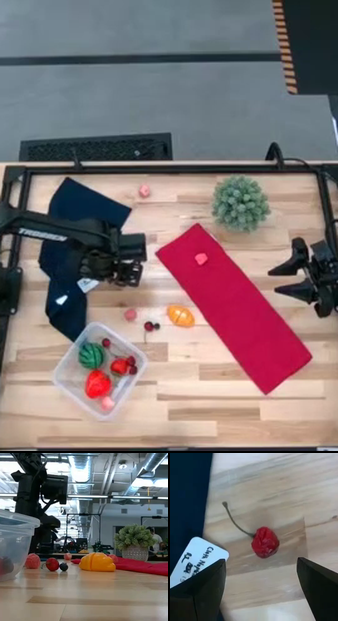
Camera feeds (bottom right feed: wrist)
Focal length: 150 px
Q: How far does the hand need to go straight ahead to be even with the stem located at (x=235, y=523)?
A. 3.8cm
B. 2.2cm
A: B
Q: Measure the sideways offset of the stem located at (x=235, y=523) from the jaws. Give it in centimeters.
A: 1.9cm left
